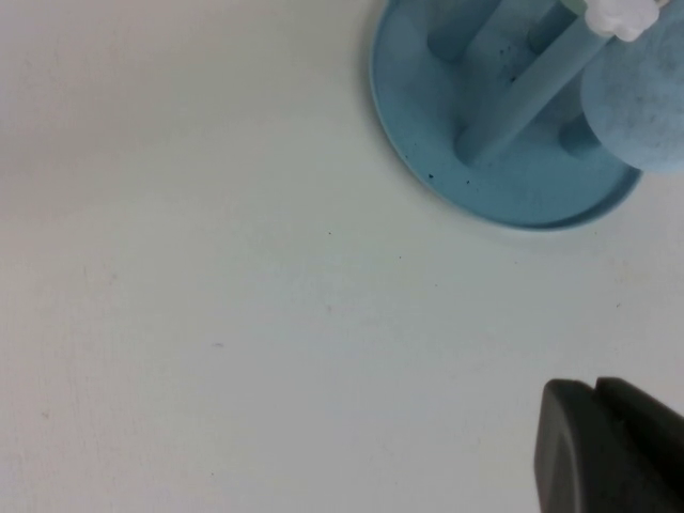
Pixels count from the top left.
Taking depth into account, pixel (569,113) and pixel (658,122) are 13 cm apart.
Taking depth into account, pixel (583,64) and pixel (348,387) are 20 cm apart.
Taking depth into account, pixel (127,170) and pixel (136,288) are 7 cm apart.
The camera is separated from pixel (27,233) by 33 cm.
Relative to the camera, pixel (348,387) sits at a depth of 35 cm.
